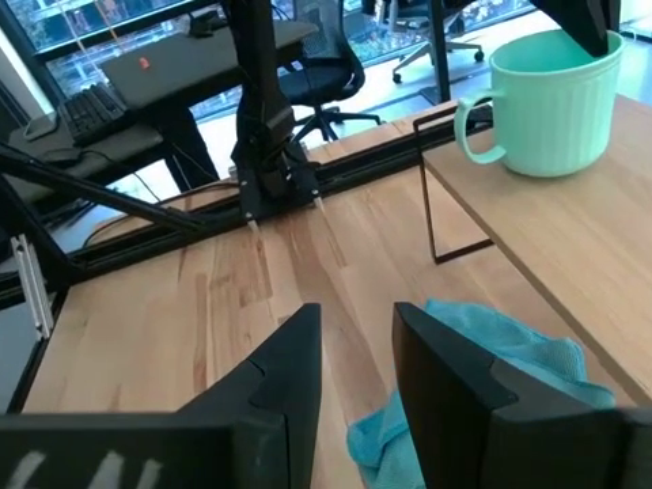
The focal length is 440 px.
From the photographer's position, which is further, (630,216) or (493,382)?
(630,216)

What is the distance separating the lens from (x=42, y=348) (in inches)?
23.23

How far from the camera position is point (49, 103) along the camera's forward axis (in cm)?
324.5

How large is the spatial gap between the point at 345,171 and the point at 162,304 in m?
0.352

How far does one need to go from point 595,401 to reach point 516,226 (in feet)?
0.484

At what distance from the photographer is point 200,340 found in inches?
20.70

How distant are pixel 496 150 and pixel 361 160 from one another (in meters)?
0.399

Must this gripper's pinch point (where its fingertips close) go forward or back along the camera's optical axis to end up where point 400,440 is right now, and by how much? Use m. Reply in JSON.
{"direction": "forward", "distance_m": 0.210}

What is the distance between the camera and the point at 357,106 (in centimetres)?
315.7

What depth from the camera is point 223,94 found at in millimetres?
982

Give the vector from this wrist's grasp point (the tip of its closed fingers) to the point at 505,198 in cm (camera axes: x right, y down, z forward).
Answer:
(13.3, -5.5, 24.0)

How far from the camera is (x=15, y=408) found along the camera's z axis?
0.514 metres

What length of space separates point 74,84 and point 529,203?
3982 millimetres

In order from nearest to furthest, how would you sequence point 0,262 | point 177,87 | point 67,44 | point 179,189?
point 177,87, point 179,189, point 0,262, point 67,44

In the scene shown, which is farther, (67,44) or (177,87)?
(67,44)

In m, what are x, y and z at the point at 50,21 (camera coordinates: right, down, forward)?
(-2.027, -1.644, 3.194)

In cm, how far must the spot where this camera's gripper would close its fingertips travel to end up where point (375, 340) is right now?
36.5

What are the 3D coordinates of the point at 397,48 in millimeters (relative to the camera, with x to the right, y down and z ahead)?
(579, -1599, 3597)

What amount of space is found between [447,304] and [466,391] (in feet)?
1.338

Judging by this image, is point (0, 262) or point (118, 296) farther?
point (0, 262)

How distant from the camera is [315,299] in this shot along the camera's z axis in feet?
1.749

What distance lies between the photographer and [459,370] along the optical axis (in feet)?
0.231

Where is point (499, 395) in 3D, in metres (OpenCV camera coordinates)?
(0.025, 0.022, 0.063)

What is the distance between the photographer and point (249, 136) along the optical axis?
615 millimetres

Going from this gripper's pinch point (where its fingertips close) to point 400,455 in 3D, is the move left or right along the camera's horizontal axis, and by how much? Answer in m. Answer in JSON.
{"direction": "right", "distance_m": 0.044}

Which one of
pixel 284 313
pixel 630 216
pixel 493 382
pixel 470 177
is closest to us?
pixel 493 382

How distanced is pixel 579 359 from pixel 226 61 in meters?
0.931
